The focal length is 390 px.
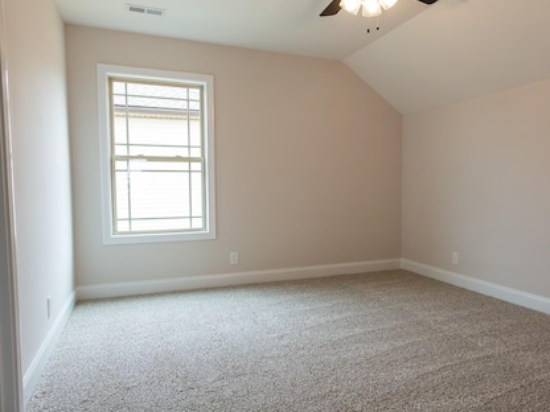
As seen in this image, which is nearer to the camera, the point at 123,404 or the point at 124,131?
the point at 123,404

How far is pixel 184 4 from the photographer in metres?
3.49

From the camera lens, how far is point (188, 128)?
4519mm

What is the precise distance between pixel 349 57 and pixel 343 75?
0.25m

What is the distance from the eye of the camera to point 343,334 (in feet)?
9.70

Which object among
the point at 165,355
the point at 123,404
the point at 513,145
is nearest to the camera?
the point at 123,404

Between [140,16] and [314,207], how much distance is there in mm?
2642

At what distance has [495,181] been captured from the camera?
3757mm

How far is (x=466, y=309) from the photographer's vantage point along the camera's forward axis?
340cm

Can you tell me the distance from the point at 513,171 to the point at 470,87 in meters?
1.00

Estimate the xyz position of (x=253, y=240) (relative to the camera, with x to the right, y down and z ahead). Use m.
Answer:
(-0.23, 0.41, 4.61)

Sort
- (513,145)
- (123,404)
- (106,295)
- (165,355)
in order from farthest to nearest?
(106,295), (513,145), (165,355), (123,404)

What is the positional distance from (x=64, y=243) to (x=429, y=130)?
404 centimetres

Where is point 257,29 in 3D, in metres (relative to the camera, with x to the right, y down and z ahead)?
(-0.15, -1.74, 3.95)

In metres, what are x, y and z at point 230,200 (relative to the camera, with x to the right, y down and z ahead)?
(-0.48, -0.06, 4.52)

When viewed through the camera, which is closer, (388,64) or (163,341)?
(163,341)

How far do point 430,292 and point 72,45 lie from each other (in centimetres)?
433

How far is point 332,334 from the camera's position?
9.74 feet

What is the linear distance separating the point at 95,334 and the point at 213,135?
2.28m

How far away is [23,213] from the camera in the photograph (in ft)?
7.82

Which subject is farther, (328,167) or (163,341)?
(328,167)

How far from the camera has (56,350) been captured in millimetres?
2908

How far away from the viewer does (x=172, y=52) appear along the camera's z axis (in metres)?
4.32
